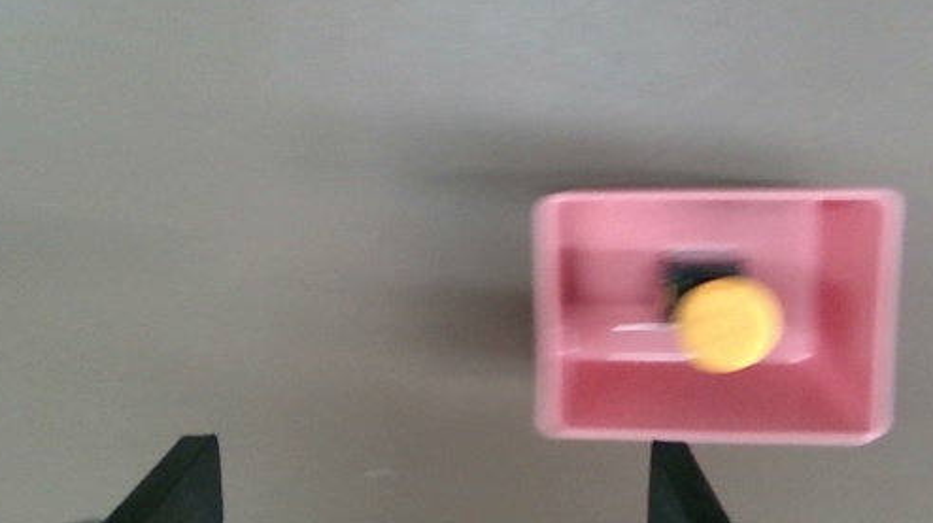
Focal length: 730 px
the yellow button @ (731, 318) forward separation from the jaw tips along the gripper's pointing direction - 0.138 meters.
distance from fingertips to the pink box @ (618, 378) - 0.222 meters.
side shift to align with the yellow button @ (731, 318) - Right: 0.113 meters.
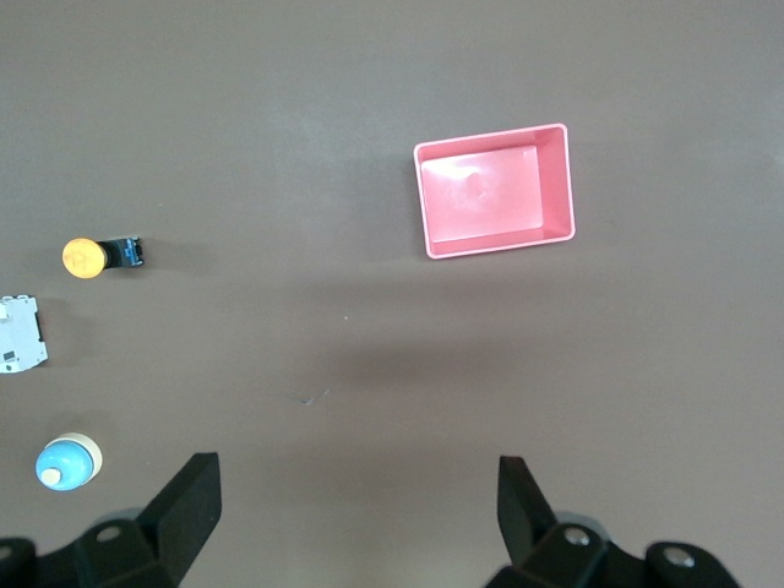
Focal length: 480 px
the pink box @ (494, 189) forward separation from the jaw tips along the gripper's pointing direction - 0.368 meters.
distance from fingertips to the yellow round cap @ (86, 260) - 0.416 meters.
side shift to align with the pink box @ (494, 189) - Right: 0.122 meters.
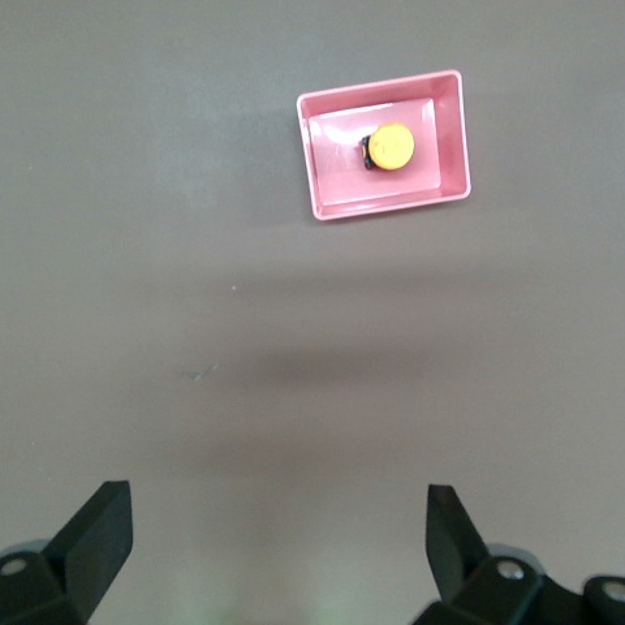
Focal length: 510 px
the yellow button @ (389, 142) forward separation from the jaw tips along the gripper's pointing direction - 0.294 meters.
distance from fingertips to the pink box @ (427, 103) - 0.448 meters.
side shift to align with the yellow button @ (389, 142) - Right: 0.077 meters.
